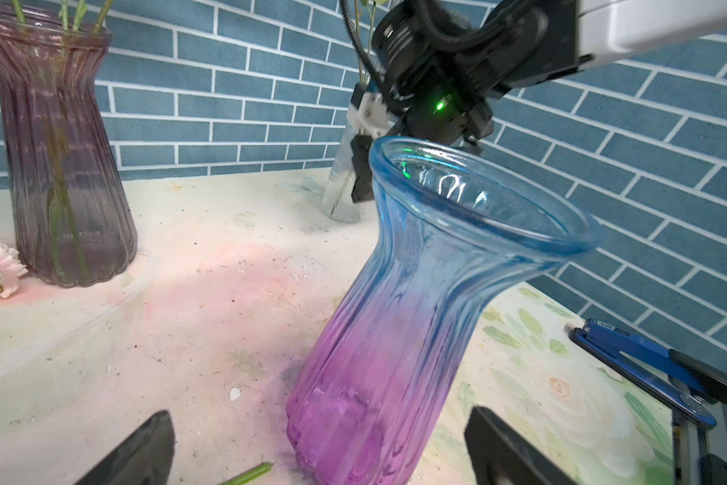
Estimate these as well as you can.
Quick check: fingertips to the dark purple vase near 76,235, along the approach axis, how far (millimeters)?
200
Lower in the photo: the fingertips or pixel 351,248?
the fingertips
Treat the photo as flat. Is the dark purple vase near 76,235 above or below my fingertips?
above
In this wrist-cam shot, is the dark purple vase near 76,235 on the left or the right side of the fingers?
left
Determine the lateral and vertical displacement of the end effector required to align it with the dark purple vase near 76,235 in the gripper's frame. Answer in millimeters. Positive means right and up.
-236, -37
